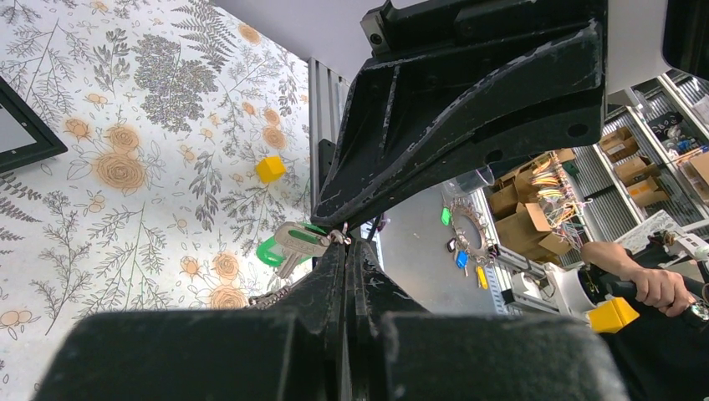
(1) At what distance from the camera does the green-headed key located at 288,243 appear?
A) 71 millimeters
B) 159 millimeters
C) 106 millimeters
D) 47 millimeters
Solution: B) 159 millimeters
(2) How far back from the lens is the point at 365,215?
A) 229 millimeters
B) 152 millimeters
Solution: B) 152 millimeters
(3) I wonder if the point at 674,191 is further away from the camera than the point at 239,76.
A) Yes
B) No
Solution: A) Yes
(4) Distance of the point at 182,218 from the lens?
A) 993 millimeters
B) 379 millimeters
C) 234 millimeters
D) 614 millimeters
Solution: B) 379 millimeters
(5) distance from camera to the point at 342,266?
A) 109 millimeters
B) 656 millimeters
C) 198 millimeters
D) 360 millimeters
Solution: A) 109 millimeters
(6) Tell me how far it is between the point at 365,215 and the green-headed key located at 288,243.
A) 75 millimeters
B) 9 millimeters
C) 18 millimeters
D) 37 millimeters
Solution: D) 37 millimeters
